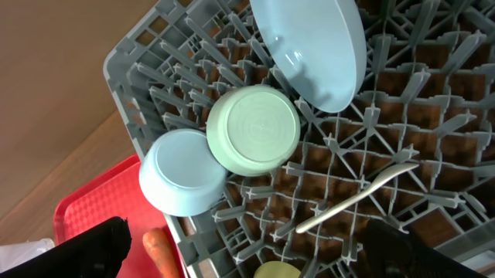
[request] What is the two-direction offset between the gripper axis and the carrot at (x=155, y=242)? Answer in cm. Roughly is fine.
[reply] Left by 14 cm / down by 24 cm
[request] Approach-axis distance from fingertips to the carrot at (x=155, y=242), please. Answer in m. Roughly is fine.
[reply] About 0.22 m
